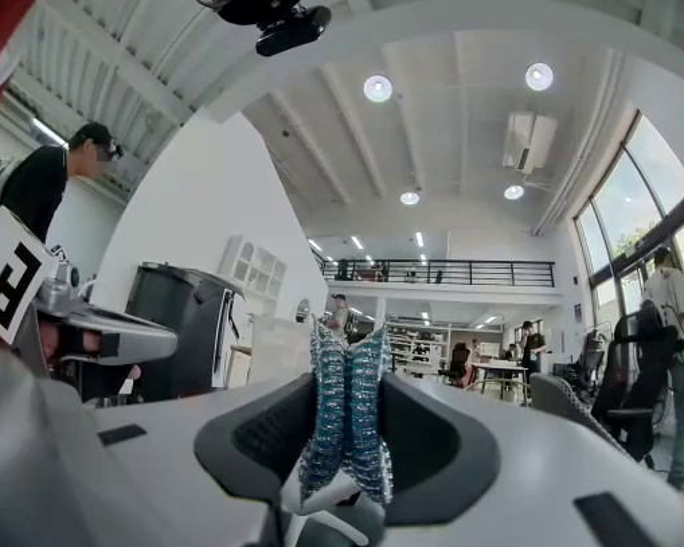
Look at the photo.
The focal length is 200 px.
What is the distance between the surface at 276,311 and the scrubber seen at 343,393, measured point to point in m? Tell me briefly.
Around 3.24 metres, point to point.
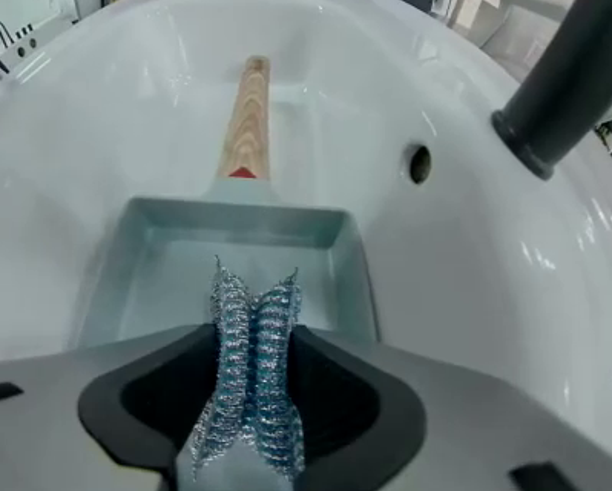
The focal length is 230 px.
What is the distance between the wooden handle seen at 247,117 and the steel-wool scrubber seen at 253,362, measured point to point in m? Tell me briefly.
Around 0.17 metres, point to point.
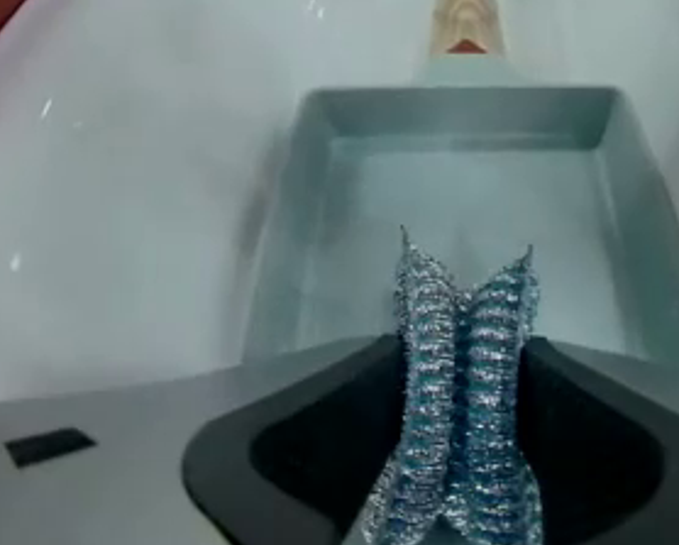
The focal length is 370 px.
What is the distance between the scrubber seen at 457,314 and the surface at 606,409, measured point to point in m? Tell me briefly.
Around 0.05 metres, point to point.
